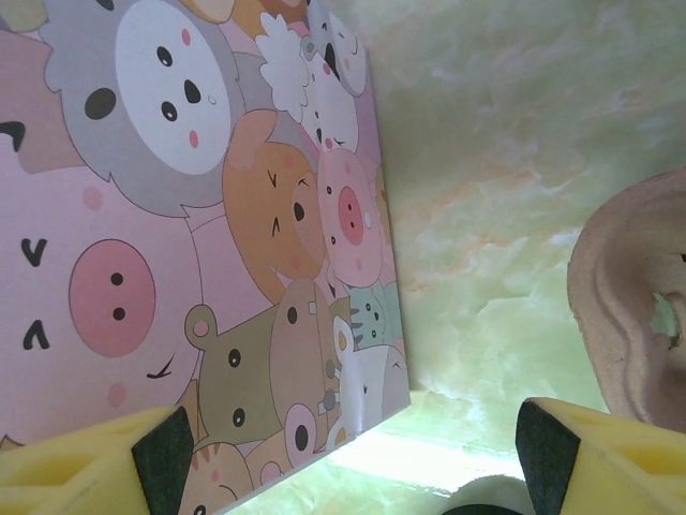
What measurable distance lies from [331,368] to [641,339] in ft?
0.371

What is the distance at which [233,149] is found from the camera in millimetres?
140

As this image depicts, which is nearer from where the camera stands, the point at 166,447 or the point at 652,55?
the point at 166,447

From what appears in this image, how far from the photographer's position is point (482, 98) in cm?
21.5

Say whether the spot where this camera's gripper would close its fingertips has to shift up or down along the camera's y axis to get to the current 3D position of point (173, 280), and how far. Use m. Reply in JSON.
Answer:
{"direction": "up", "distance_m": 0.030}

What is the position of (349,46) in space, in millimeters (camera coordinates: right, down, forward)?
(2, -115, 227)

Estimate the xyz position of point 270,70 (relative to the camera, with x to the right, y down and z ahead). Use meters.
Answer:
(-0.029, -0.073, 0.163)

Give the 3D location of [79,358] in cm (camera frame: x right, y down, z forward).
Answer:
(-5.9, 2.2, 9.2)

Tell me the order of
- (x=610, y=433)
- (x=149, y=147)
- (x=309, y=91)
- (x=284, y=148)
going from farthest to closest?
(x=309, y=91)
(x=284, y=148)
(x=149, y=147)
(x=610, y=433)

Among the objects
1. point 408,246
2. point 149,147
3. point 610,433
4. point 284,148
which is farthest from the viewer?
point 408,246

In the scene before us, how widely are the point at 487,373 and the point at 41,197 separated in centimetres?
19.8

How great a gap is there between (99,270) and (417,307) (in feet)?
0.547

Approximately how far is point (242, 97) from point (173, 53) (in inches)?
1.10

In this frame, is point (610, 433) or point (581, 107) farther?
point (581, 107)

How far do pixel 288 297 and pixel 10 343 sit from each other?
85 millimetres

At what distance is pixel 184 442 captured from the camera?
9.2 cm

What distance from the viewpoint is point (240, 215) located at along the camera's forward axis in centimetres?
13.9

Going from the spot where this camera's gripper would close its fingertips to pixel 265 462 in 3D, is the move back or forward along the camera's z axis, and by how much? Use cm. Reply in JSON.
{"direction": "forward", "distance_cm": 4.1}

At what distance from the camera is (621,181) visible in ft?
0.606

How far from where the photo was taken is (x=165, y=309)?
0.366 feet

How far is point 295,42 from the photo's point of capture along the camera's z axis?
180mm

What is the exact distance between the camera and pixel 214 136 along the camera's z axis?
134mm

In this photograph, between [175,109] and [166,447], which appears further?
[175,109]

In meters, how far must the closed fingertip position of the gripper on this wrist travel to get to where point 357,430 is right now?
0.095

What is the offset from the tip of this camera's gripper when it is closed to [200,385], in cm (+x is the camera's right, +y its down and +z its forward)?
(-4.3, -0.1, 2.4)

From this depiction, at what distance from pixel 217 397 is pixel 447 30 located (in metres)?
0.216

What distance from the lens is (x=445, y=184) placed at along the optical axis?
0.737ft
